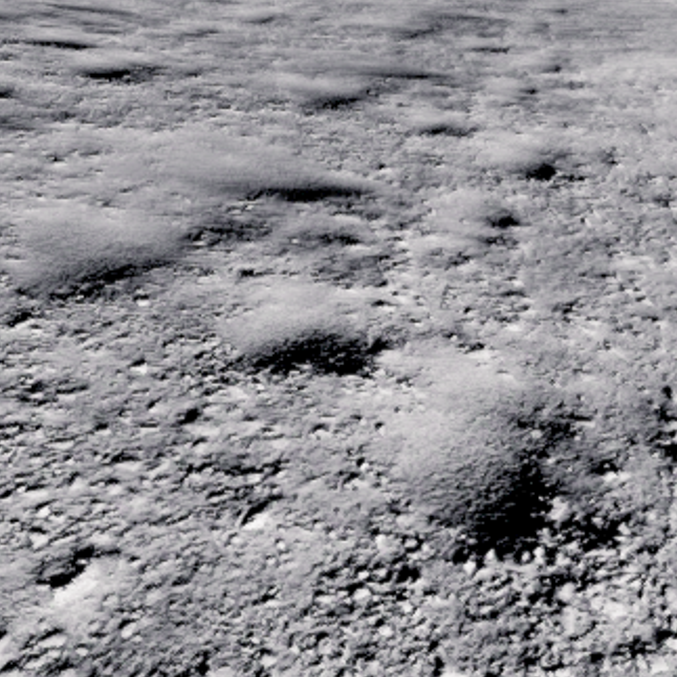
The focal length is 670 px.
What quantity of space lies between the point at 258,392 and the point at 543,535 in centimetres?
117

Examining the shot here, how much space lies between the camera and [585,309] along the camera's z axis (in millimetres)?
3785

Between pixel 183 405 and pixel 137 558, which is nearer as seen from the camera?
pixel 137 558

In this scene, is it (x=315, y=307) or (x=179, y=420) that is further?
(x=315, y=307)

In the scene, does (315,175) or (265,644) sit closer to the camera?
(265,644)

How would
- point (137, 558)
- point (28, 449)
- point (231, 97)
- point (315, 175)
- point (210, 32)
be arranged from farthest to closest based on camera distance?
point (210, 32) → point (231, 97) → point (315, 175) → point (28, 449) → point (137, 558)

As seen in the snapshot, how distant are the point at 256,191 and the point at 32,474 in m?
2.78

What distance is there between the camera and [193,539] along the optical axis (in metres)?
2.02

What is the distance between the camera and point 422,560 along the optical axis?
2.11 meters

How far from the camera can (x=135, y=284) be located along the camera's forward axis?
3.21 m

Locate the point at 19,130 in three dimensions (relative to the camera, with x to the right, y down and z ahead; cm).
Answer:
(-230, -149, 475)

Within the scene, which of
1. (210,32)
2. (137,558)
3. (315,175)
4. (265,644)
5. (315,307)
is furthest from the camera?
(210,32)

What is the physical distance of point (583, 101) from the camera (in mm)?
8003

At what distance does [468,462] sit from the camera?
2.55m

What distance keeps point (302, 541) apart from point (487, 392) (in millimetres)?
1217

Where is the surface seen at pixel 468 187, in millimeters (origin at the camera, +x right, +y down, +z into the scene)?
(976, -1142, 5216)

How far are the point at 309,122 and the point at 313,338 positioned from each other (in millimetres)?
3571

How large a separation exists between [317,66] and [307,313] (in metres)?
5.52

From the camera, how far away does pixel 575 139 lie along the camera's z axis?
6.73 meters

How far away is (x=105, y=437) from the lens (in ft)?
7.58

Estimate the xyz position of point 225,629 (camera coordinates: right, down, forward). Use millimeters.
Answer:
(-311, 795, 1788)

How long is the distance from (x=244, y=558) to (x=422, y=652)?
0.57 meters

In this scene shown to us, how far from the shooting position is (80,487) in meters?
2.10
